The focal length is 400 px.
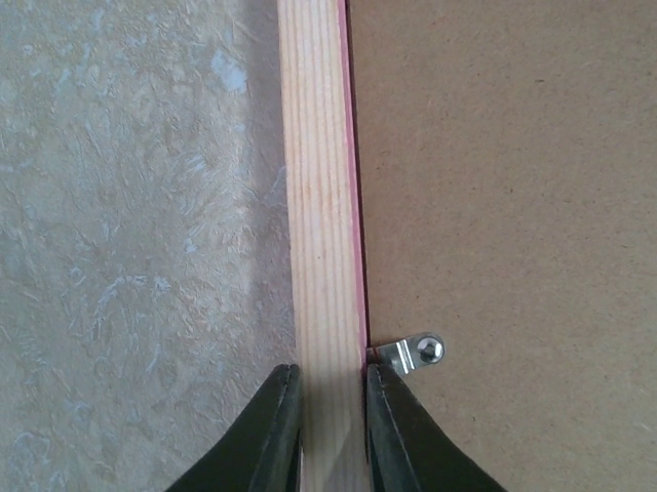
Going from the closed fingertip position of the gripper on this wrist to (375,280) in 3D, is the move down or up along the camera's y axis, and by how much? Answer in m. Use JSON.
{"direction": "up", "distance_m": 0.025}

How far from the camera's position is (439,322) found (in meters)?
0.103

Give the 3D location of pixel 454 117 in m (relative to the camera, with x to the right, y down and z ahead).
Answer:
(0.033, -0.034, 0.106)

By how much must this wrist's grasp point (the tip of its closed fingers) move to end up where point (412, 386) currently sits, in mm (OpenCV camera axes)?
(20, 2, 8)

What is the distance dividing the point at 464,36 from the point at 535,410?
0.098 metres

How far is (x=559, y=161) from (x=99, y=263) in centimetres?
13.8

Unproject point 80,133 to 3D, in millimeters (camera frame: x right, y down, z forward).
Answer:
(-82, -38, 131)

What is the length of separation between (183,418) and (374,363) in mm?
63

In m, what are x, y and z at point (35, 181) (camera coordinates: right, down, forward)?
(-0.100, -0.022, 0.135)

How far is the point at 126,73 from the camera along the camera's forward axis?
12.8 cm

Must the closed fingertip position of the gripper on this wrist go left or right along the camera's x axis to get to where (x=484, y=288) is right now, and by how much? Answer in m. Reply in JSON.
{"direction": "right", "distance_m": 0.038}

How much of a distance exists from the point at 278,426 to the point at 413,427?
0.023 metres

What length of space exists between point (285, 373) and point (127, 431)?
71mm

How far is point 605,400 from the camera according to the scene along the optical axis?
9.6 centimetres

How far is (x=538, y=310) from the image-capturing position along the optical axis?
0.099 meters

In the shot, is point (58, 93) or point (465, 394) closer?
point (465, 394)

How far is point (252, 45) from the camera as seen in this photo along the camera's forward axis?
0.389ft

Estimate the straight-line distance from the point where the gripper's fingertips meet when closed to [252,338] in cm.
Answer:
3.3

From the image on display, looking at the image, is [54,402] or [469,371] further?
[54,402]

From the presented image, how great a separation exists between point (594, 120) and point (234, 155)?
0.096 m

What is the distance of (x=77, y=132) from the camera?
5.18 inches

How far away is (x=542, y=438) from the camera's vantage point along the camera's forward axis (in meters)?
0.098

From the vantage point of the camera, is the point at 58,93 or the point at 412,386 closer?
the point at 412,386

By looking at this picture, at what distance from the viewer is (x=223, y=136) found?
120 mm

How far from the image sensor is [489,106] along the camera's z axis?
0.104m
